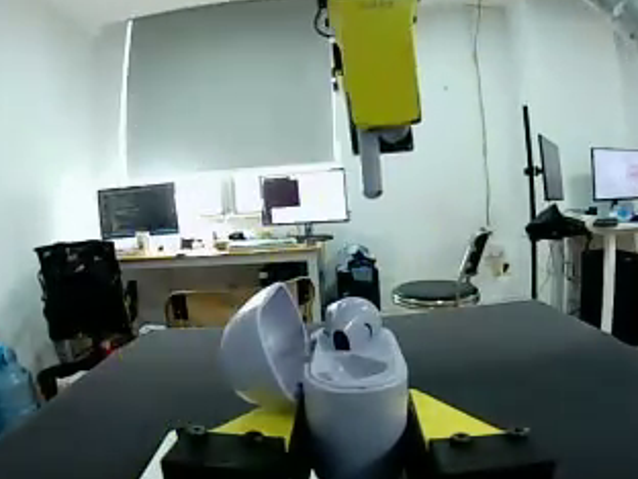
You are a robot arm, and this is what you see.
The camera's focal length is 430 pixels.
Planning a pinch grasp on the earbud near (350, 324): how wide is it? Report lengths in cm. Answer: 1.4 cm.
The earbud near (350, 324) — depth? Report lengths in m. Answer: 0.105 m.
